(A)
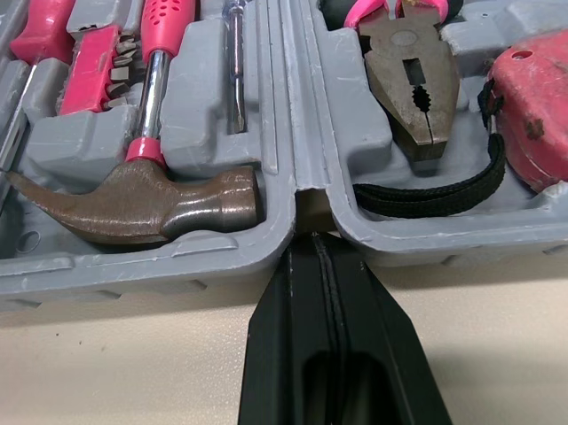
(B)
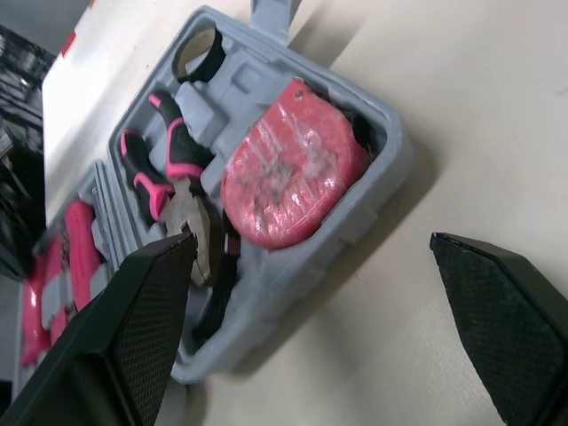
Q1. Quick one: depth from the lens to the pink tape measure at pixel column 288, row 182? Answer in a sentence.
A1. The distance between the lens and the pink tape measure at pixel column 288, row 182 is 12.1 cm.

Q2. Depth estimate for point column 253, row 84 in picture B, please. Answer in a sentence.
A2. Point column 253, row 84 in picture B is at a depth of 17.9 cm.

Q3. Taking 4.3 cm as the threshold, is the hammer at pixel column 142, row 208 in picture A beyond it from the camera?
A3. Yes.

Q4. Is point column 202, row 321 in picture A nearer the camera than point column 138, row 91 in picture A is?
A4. Yes.

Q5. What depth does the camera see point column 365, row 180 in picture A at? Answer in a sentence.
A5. Point column 365, row 180 in picture A is at a depth of 10.0 cm.

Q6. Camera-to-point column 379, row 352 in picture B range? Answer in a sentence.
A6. Point column 379, row 352 in picture B is at a depth of 10.6 cm.

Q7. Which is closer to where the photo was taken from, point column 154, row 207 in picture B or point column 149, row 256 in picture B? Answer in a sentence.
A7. Comparing point column 154, row 207 in picture B and point column 149, row 256 in picture B, the smaller distance from the camera belongs to point column 149, row 256 in picture B.

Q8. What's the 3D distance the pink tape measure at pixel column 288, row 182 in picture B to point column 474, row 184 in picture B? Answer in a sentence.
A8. The direct distance between the pink tape measure at pixel column 288, row 182 in picture B and point column 474, row 184 in picture B works out to 5.9 cm.

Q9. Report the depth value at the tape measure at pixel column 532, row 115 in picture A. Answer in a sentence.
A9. The image puts the tape measure at pixel column 532, row 115 in picture A at a depth of 8.8 cm.

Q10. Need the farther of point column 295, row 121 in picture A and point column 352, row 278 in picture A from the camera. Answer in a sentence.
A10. Measured from the camera, the farther of point column 295, row 121 in picture A and point column 352, row 278 in picture A is point column 295, row 121 in picture A.

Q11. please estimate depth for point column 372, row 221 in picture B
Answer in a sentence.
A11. The range from the camera to point column 372, row 221 in picture B is 11.8 cm.

